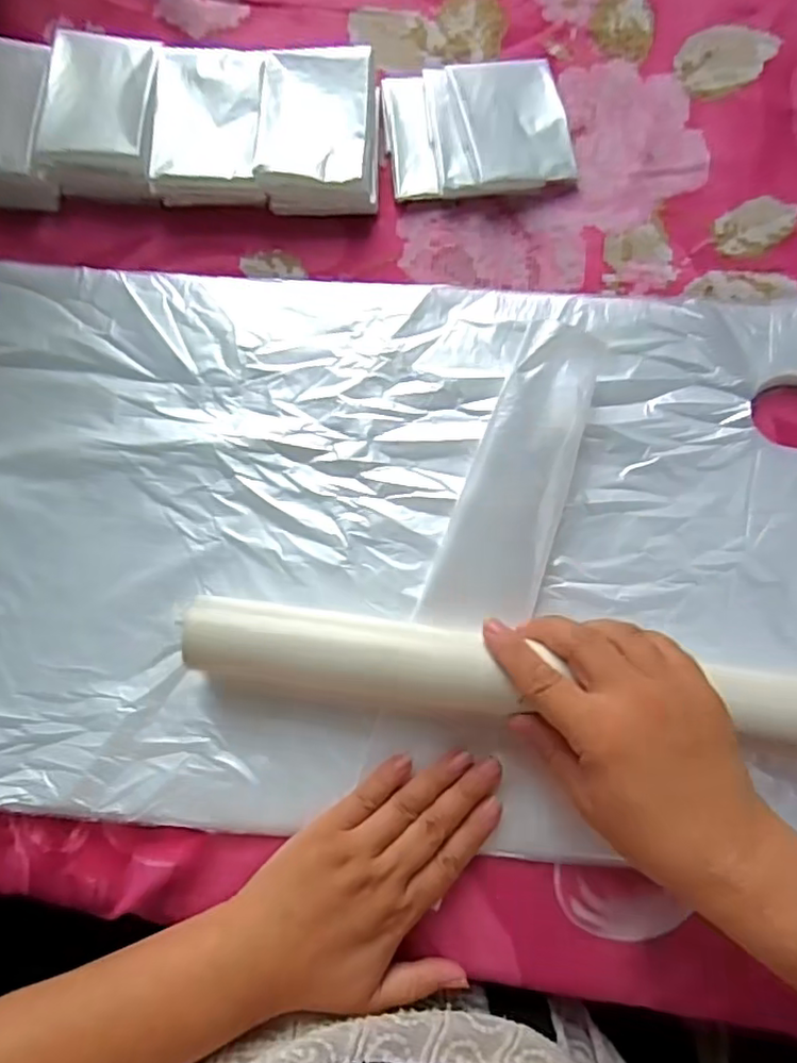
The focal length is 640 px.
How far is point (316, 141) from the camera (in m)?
0.37
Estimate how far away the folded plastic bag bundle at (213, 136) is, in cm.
38.6
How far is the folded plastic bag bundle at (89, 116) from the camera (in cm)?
39.0
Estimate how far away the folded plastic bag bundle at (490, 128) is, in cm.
38.2
